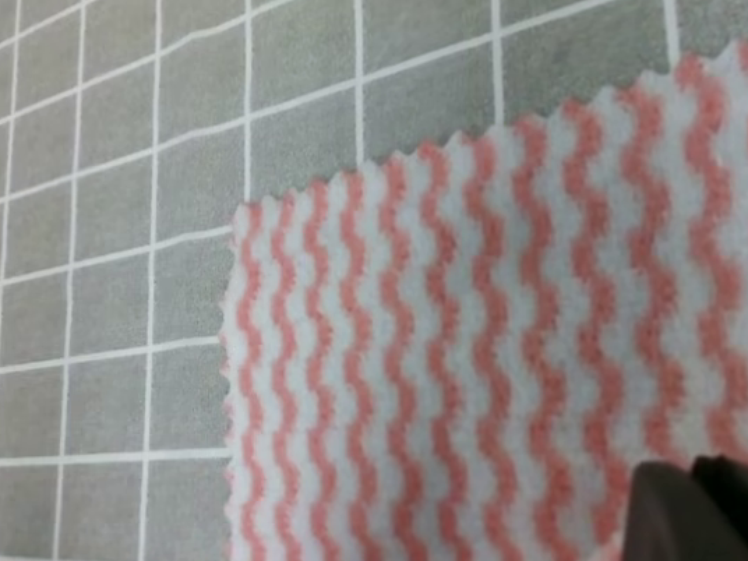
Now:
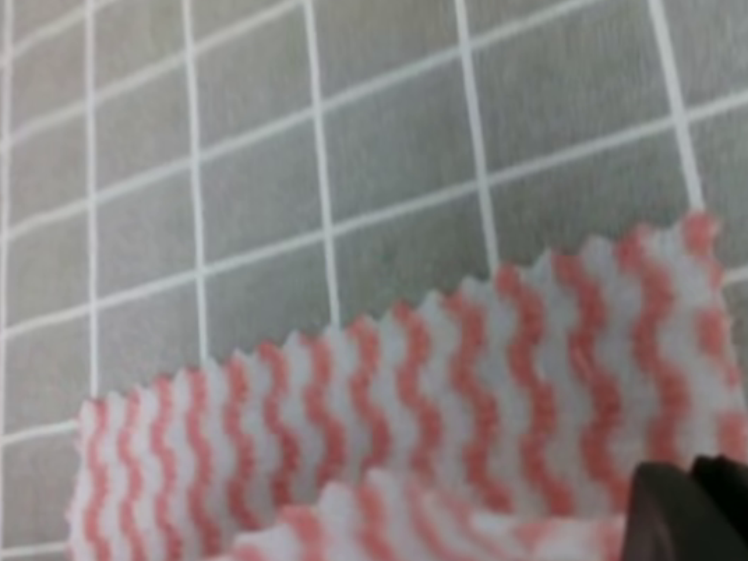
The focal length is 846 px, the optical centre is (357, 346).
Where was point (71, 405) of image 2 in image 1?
[225, 211]
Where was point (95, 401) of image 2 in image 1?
[249, 204]
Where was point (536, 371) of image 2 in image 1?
[714, 158]
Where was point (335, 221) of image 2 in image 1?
[505, 23]
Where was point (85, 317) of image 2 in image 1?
[240, 129]
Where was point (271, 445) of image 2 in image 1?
[427, 241]
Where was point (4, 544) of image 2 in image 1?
[156, 340]
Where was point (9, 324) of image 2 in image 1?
[162, 140]
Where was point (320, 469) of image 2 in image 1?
[477, 261]
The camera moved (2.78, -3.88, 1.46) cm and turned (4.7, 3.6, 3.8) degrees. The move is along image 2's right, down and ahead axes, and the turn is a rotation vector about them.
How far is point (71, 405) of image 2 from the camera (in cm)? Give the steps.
In image 1: (225, 211)
Lens distortion: small
With the camera's turn undone = (225, 211) rotated by (-4.7, -3.6, -3.8) degrees = (165, 291)
Shift in y = 291 − 405 = -114 px
Pixels from centre = 291 − 346 = -55 px
Depth = (focal length × move down − pixels from centre × move ahead) ÷ shift = (846 × (-3.88) − (-55) × 1.46) ÷ (-114) = (-3282.48 − (-80.3)) ÷ (-114) = -3202.18 ÷ (-114) = 28.1 cm
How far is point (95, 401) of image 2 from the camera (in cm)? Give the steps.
In image 1: (249, 204)
Lens distortion: small
With the camera's turn undone = (249, 204) rotated by (-4.7, -3.6, -3.8) degrees = (189, 283)
Shift in y = 283 − 401 = -118 px
Pixels from centre = 283 − 346 = -63 px
Depth = (focal length × move down − pixels from centre × move ahead) ÷ shift = (846 × (-3.88) − (-63) × 1.46) ÷ (-118) = (-3282.48 − (-91.98)) ÷ (-118) = -3190.5 ÷ (-118) = 27.0 cm
